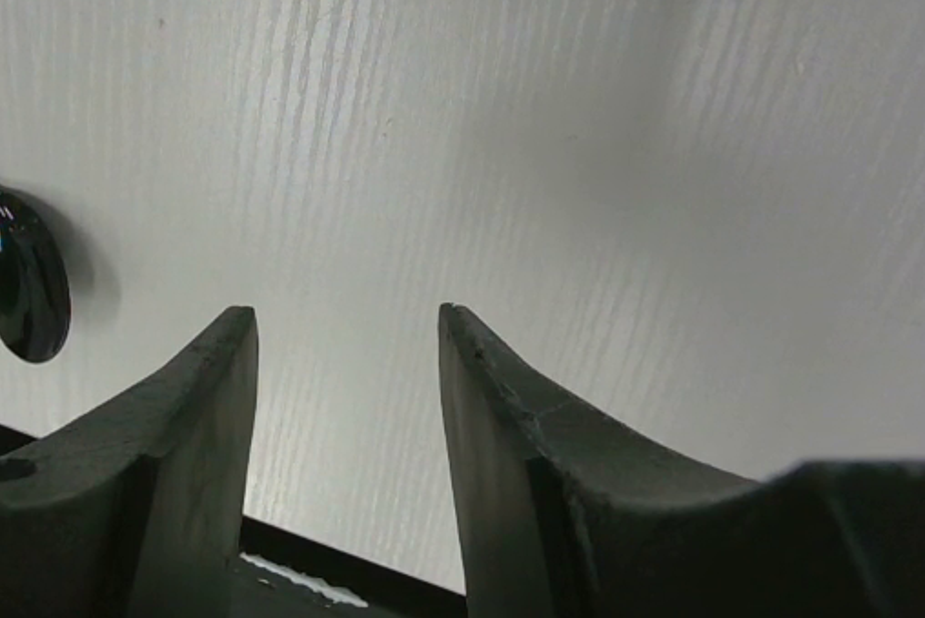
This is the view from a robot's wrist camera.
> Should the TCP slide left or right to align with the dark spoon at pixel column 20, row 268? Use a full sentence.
Relative to the end effector, the dark spoon at pixel column 20, row 268 falls on the left.
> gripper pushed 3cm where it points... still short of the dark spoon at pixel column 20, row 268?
Yep.
